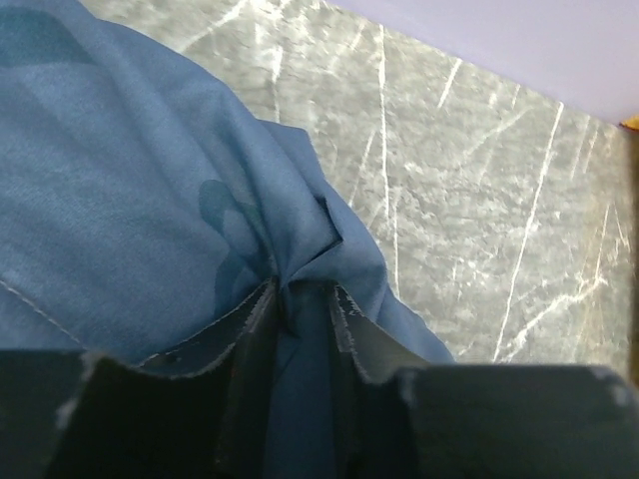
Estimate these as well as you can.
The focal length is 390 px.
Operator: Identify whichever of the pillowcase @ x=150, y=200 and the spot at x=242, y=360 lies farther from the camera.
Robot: pillowcase @ x=150, y=200
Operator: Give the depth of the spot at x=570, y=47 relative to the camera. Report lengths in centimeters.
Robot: 36.5
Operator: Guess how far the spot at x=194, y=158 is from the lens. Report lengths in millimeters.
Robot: 178
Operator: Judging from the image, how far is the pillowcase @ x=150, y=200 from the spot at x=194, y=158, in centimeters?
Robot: 2.8
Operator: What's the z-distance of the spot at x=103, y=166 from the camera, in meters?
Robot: 0.166
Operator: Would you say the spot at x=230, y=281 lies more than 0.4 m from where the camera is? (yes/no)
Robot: No.
